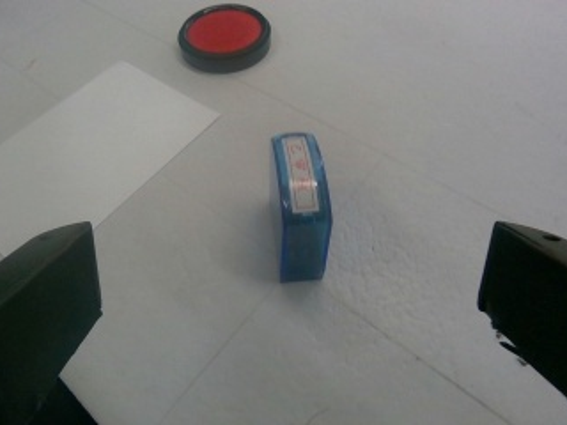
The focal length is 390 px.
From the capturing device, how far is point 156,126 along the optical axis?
0.815ft

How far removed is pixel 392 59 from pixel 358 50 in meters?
0.025

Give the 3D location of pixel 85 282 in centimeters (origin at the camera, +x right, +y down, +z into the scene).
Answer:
(-4.3, 1.5, 8.1)

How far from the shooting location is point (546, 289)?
0.078 m

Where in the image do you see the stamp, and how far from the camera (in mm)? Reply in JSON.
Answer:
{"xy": [302, 206], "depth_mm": 147}

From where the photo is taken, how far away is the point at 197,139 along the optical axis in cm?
24.2

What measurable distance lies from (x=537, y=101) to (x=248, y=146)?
0.610ft

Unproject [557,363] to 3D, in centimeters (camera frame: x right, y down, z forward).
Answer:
(5.1, 2.9, 7.6)

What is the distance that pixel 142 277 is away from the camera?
19.2cm

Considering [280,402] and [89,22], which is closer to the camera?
[280,402]

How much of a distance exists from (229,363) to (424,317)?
0.300 ft

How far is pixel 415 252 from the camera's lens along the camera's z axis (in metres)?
0.200

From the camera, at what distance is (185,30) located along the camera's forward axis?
28.3cm

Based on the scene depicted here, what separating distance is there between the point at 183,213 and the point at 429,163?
14.4 cm

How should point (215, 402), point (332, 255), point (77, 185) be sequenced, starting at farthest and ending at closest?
point (77, 185) → point (332, 255) → point (215, 402)

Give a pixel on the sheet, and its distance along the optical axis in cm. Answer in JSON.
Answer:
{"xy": [82, 154], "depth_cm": 23.6}

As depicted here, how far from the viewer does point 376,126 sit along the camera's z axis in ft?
0.807

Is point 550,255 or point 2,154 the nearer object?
point 550,255

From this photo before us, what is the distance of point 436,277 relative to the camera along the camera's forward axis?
0.632 ft
